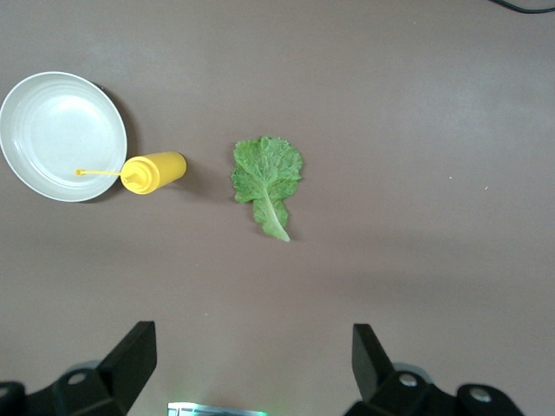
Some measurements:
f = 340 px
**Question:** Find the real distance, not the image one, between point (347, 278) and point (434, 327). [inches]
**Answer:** About 7.6 inches.

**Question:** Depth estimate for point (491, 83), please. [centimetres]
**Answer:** About 52.6 centimetres.

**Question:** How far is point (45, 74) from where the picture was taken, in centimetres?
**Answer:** About 49.9 centimetres.

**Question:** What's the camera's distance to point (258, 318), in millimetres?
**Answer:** About 614 millimetres.

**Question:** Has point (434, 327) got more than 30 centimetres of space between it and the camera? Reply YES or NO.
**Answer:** YES.

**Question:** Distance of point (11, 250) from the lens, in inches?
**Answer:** About 23.0 inches.

